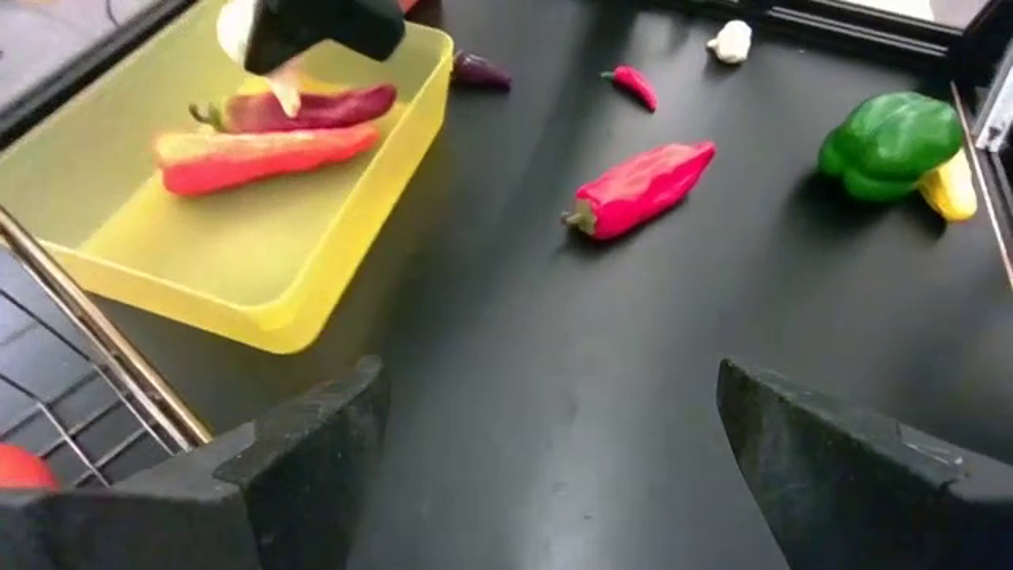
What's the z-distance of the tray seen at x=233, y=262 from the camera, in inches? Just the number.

12.9

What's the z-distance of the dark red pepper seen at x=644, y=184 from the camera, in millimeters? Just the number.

356

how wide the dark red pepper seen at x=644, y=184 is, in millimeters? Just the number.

43

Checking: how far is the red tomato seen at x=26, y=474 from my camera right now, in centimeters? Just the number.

20.7

